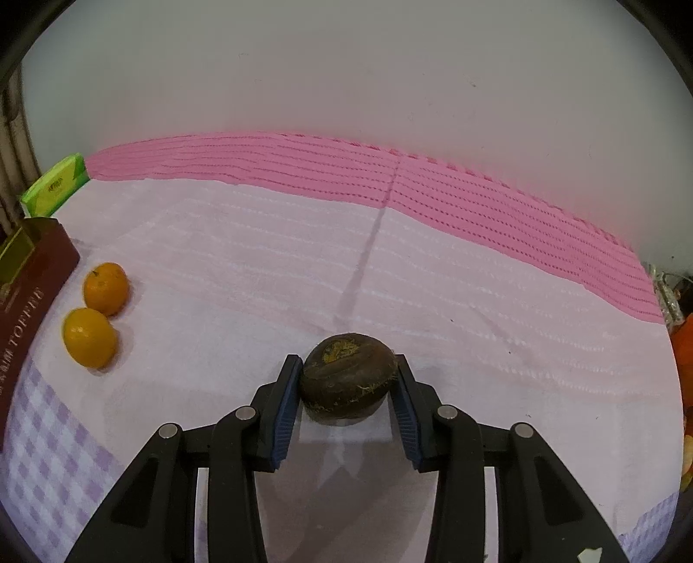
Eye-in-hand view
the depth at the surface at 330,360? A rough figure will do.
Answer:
101 mm.
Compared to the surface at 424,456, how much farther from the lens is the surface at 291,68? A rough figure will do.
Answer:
184 mm.
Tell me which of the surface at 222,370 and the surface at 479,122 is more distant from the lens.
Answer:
The surface at 479,122.
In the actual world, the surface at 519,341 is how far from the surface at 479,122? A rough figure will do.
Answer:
267 mm.
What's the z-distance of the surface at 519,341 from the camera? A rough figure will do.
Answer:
150 mm.
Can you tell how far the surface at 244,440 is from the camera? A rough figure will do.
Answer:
67 mm.
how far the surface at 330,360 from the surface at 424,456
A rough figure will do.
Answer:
51 mm.
